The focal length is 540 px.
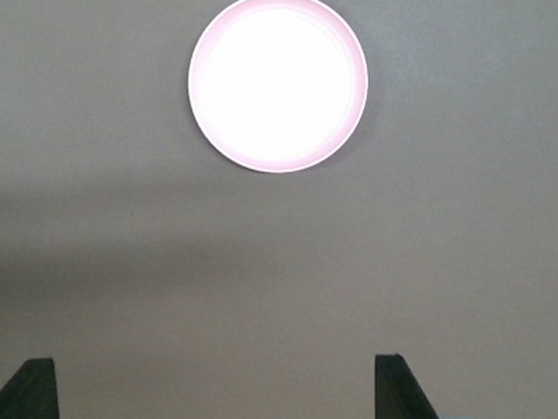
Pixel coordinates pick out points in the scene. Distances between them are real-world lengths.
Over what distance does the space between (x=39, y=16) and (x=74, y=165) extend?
0.567 ft

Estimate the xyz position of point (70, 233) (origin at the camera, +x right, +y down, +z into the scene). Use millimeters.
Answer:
(-246, 29, 629)

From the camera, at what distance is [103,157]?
0.612 metres

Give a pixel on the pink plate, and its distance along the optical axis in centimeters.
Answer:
[278, 83], 59.1 centimeters

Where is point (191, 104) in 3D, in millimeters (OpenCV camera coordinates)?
(-96, -115, 581)

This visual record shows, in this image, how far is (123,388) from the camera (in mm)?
668

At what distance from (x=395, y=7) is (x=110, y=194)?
1.266 ft

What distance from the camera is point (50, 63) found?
58.9cm

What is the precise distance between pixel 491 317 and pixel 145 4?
54.0 cm

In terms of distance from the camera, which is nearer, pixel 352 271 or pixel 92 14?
pixel 92 14

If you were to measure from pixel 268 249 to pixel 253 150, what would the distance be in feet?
0.390

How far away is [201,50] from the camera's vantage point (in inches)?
22.59

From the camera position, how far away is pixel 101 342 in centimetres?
65.6

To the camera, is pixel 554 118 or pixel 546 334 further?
pixel 546 334

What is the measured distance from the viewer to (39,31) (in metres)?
0.581

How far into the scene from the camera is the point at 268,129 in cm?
60.0

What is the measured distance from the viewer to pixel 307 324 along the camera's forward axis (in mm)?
657

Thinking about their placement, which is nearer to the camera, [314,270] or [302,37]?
[302,37]
